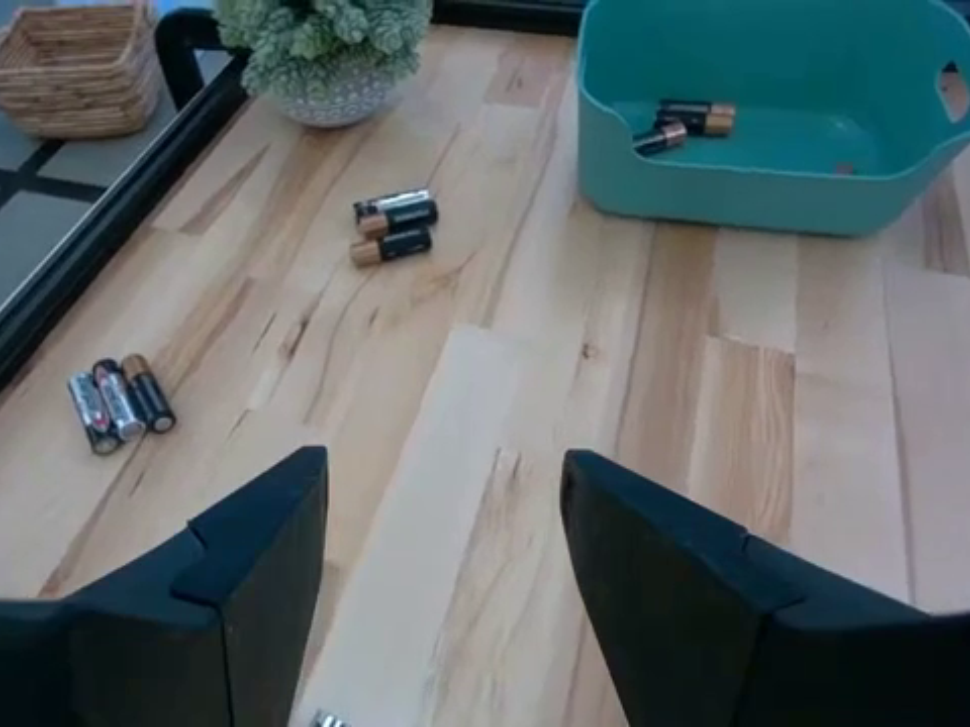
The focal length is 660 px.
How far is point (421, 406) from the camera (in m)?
0.334
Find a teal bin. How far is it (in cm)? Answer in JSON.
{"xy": [825, 67], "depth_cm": 41.9}
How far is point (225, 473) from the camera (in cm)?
32.0
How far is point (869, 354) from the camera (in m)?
0.330
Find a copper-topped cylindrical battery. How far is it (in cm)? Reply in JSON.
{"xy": [405, 243], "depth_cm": 39.3}
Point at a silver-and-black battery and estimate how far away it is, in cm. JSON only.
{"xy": [93, 417], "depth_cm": 33.1}
